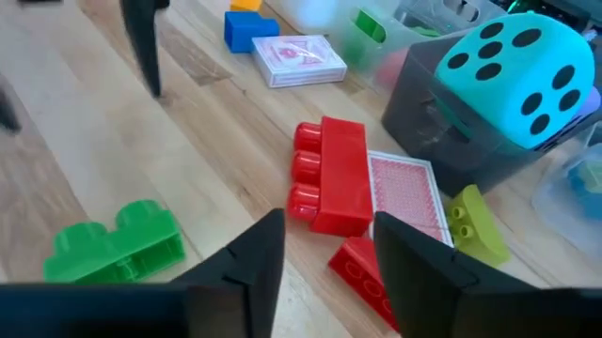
* **the dark bin at <442, 141> camera depth:** 26 centimetres
* **depth to the small red brick at <362, 273>:** 19 centimetres
* **distance camera to the spot at <63, 217>:** 20 centimetres
